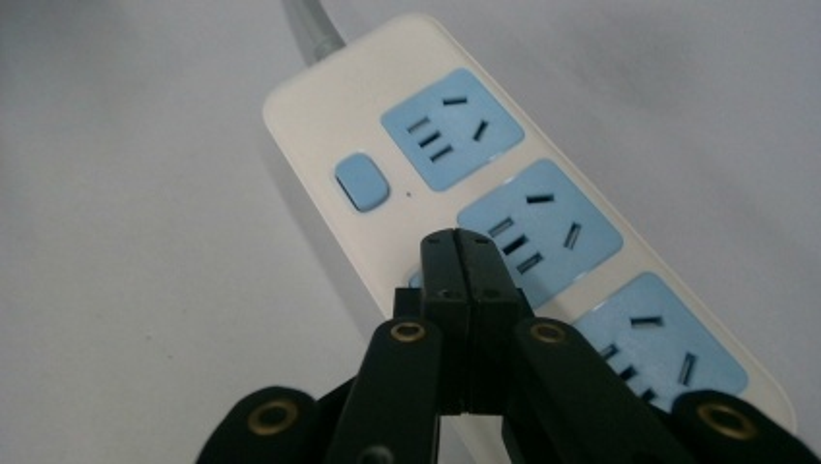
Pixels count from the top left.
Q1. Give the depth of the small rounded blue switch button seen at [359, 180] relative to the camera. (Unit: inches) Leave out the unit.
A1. 5.0

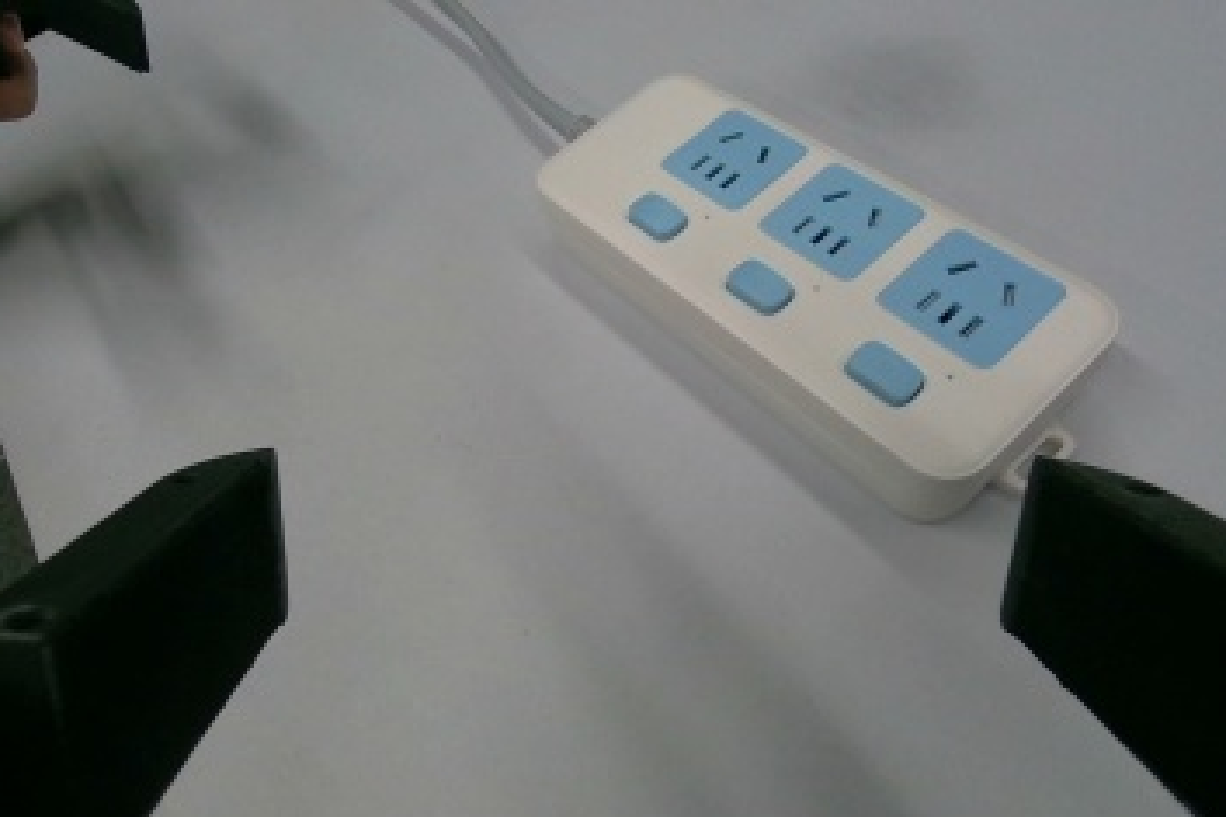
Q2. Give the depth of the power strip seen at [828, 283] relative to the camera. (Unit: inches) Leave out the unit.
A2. 8.1

